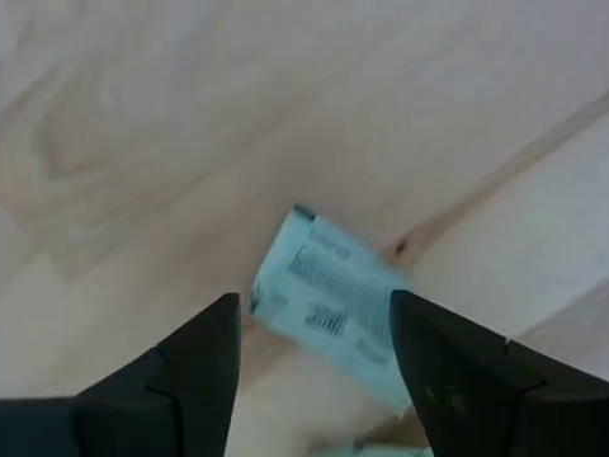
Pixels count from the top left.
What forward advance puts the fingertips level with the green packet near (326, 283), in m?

0.006 m.

